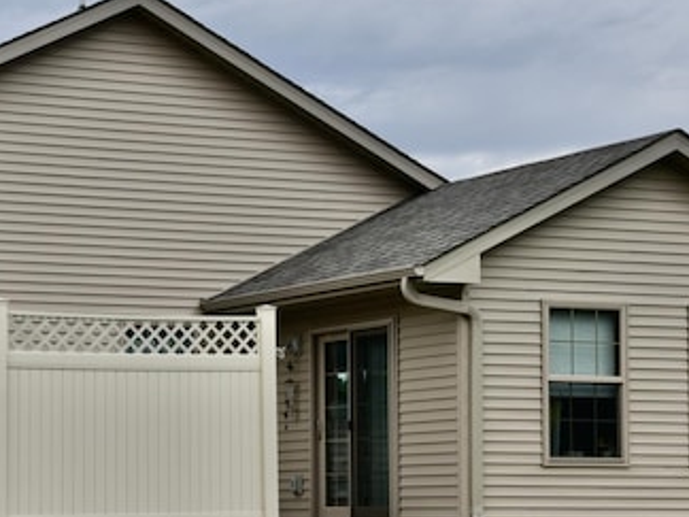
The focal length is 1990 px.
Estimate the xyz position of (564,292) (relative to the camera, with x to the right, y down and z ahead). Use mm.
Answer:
(2220, 344, 20092)

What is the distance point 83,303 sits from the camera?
73.8ft

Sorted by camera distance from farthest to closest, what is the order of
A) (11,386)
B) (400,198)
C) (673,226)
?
(400,198)
(673,226)
(11,386)

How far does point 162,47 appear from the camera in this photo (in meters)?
23.4

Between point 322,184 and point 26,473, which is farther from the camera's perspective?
point 322,184

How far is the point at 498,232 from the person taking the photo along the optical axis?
19.4 m

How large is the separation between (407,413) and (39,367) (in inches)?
168

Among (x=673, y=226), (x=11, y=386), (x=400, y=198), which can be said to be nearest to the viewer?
(x=11, y=386)

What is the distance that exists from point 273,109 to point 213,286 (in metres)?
2.35

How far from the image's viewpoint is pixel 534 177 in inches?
864

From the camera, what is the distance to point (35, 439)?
17.7 meters

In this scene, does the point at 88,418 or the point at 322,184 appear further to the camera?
the point at 322,184

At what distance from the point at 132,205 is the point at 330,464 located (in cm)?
382

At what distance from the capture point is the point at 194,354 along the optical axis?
18496mm

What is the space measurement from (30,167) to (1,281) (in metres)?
1.35

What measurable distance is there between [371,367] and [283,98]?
4.14 m

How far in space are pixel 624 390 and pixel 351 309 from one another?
9.96 feet

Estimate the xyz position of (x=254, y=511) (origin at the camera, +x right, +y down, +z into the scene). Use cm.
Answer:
(-84, 235, 1843)

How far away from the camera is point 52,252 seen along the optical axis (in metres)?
22.4

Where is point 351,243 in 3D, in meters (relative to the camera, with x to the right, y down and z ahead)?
(0.08, -0.17, 22.53)

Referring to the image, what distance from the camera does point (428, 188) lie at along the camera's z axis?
24.7 meters

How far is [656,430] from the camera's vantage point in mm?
20482
